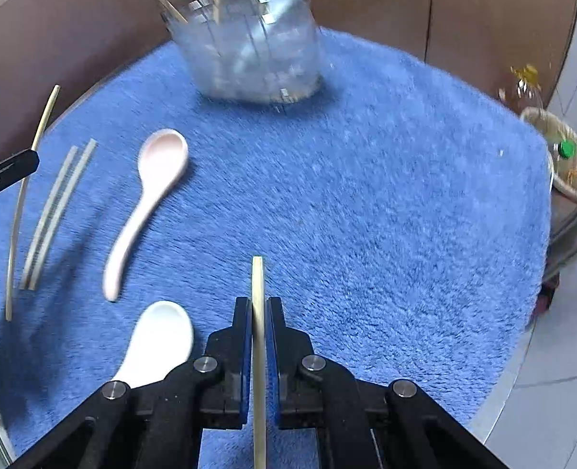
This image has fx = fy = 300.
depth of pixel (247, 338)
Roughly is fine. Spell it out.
ten centimetres
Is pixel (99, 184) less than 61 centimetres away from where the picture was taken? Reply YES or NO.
YES
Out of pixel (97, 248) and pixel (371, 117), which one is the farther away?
pixel (371, 117)
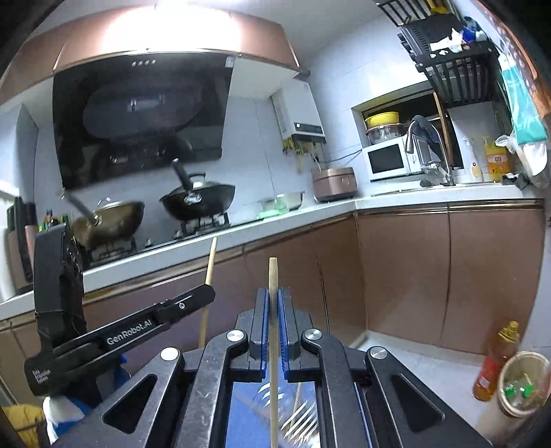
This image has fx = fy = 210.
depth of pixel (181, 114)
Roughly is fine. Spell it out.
eighty centimetres
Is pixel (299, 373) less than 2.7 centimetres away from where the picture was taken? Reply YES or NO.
NO
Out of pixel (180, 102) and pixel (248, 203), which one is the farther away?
pixel (248, 203)
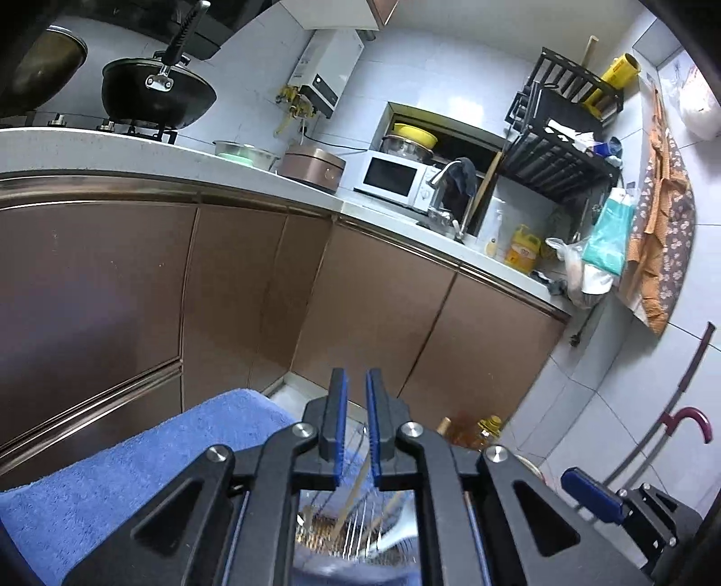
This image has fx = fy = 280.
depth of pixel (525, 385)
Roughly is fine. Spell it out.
eighty-five centimetres
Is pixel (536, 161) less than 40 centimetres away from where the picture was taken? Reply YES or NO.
NO
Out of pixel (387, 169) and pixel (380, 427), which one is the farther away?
pixel (387, 169)
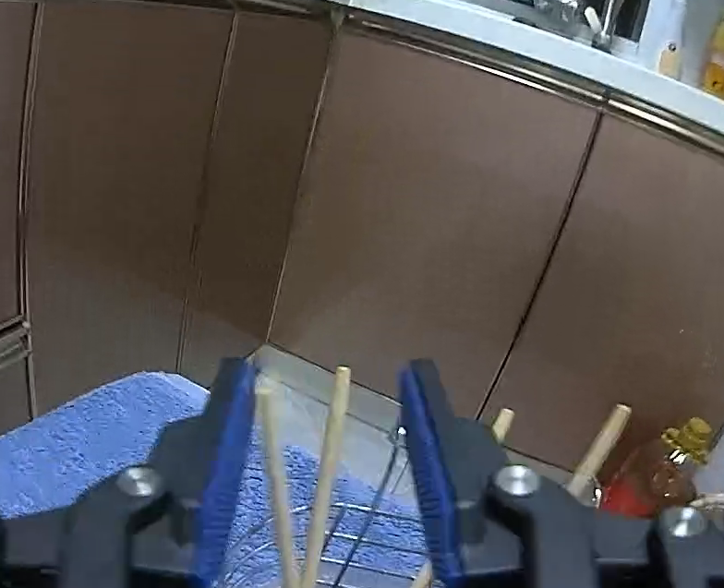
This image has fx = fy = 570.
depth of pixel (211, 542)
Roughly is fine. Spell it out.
eight centimetres
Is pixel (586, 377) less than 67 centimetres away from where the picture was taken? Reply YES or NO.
NO
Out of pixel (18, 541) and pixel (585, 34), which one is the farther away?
pixel (585, 34)
